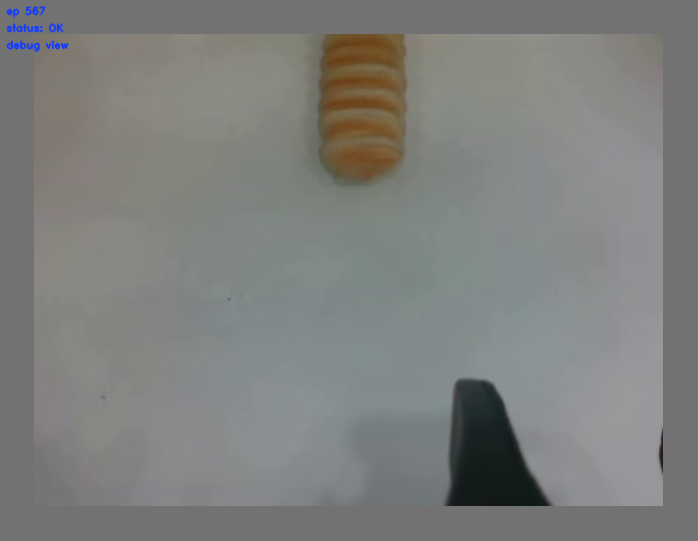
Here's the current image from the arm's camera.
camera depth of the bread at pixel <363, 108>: 43.0 centimetres
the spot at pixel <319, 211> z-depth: 44.5 centimetres
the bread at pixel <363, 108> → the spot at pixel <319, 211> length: 8.1 centimetres
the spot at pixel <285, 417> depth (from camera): 40.5 centimetres
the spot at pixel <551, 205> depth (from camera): 45.8 centimetres
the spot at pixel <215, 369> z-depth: 41.0 centimetres
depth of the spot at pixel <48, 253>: 42.4 centimetres
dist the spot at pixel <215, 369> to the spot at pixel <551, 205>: 27.7 centimetres
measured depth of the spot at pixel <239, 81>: 46.8 centimetres
